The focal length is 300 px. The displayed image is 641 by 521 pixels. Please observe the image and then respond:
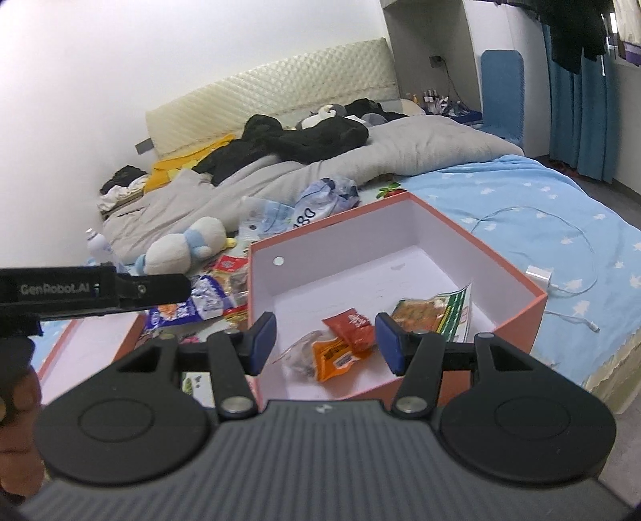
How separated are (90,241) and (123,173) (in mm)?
1822

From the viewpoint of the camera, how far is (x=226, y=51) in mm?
1686

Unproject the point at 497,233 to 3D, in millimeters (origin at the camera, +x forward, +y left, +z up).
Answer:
(535, -349, 31)

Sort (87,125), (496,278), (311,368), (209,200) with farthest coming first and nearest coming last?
(87,125) → (209,200) → (311,368) → (496,278)

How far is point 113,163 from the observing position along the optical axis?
1.93 meters

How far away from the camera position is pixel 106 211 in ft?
5.59

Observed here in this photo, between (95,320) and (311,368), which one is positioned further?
(95,320)

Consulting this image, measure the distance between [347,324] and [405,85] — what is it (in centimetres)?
203.2

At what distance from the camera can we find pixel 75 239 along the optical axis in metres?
1.41

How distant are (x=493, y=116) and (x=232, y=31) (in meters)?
1.86

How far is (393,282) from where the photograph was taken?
1.674 ft

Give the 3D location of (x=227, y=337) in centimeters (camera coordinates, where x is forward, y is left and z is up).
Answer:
(9.0, 3.2, -2.9)

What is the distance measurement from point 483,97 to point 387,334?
2003 mm

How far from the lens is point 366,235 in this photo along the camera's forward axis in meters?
0.55

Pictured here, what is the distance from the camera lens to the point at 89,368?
0.47 metres

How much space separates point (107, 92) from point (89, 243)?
2.03 meters

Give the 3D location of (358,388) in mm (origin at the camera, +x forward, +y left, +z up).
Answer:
(350, -41, -179)

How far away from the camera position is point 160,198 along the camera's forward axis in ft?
3.80

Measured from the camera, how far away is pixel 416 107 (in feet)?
5.20

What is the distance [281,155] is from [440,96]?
158.5 cm

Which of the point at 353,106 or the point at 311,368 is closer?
the point at 311,368

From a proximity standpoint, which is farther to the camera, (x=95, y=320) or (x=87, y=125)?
(x=87, y=125)

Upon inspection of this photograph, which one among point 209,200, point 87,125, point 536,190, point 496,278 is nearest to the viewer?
point 496,278
